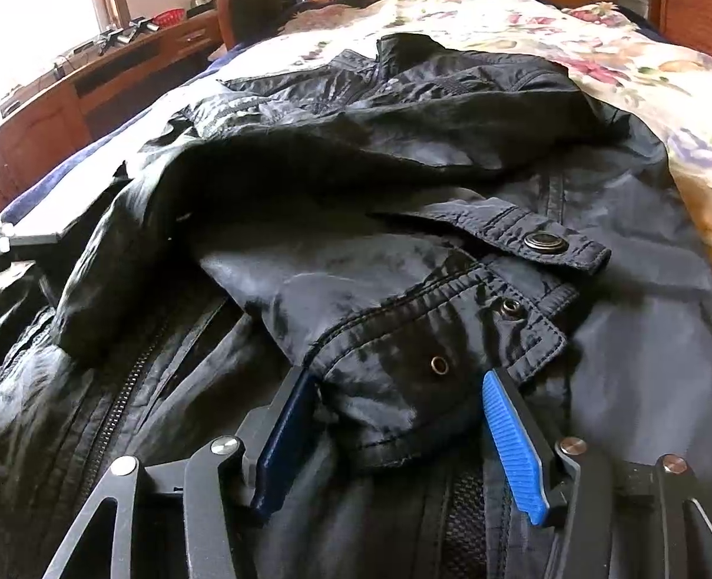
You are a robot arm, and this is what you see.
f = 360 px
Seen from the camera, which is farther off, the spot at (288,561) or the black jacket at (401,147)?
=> black jacket at (401,147)
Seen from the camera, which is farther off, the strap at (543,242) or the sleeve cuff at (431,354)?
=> strap
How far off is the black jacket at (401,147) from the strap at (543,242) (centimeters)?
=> 9.9
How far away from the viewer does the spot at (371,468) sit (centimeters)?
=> 9.9
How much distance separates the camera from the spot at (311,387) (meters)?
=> 0.106
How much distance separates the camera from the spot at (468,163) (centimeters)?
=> 18.9
